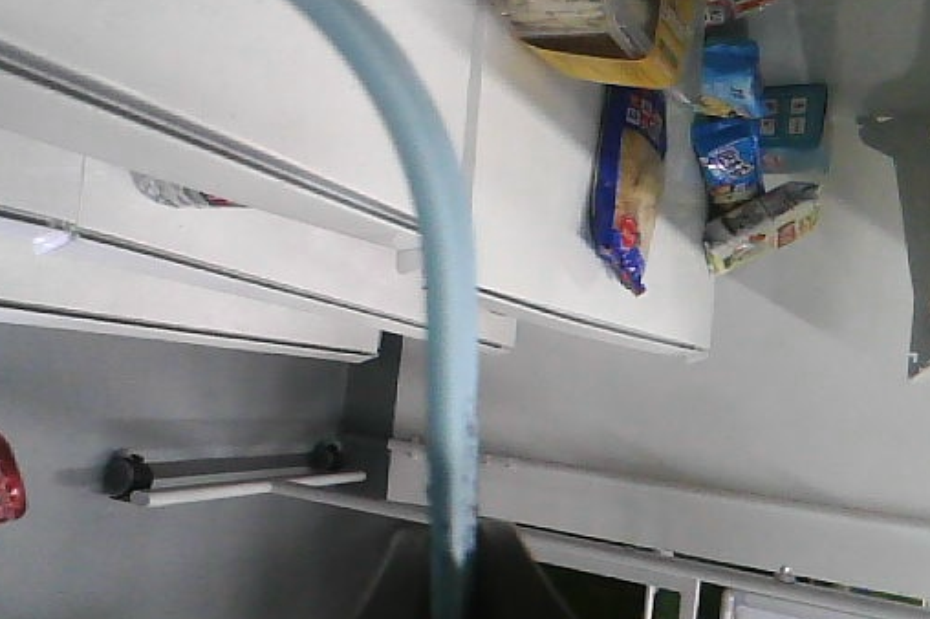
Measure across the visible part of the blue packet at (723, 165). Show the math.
Actual span ≈ 7.4 cm
Edges: (702, 167), (760, 163)
Span in pixels = sqrt((760 - 702)^2 + (167 - 163)^2) = 58 px
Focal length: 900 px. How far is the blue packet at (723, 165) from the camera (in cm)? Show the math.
Depth = focal length * actual span / span in pixels = 900 * 7.4 / 58 = 114.8 cm
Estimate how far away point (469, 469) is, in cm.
10.0
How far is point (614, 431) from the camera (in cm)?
154.8
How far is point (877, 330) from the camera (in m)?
1.379
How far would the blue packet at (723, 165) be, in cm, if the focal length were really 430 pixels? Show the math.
Depth = focal length * actual span / span in pixels = 430 * 7.4 / 58 = 54.9 cm
